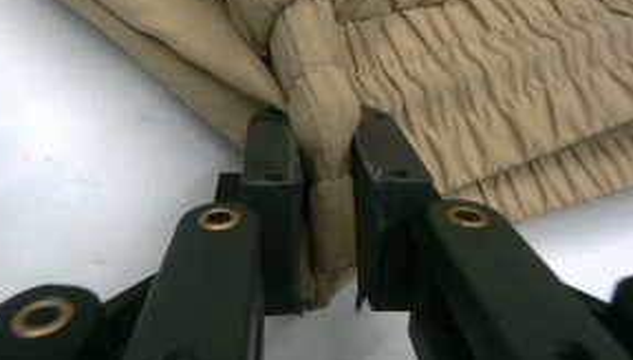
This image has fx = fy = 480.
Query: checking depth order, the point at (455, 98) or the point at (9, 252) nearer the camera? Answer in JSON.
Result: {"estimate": "point at (9, 252)"}
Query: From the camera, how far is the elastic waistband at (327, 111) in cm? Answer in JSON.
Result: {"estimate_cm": 9.6}
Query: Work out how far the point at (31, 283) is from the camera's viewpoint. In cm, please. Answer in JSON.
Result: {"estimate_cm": 9.7}
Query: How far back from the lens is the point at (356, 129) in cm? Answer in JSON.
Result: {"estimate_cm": 10.0}
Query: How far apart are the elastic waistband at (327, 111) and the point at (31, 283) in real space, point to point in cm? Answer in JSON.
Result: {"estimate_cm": 7.2}
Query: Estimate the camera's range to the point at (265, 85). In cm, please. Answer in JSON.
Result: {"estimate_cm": 10.5}
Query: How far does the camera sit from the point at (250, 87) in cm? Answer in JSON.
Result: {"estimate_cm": 10.5}
